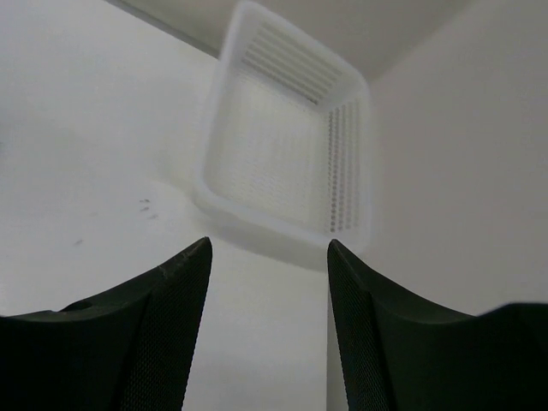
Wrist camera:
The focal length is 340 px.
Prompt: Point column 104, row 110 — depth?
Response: 422 mm.

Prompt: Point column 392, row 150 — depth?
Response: 539 mm.

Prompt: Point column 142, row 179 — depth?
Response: 421 mm.

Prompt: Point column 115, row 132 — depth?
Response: 422 mm.

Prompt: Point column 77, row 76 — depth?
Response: 418 mm.

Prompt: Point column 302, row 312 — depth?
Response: 483 mm.

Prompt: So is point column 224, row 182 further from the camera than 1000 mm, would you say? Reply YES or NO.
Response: NO.

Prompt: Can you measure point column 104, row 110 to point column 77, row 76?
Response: 54 mm.

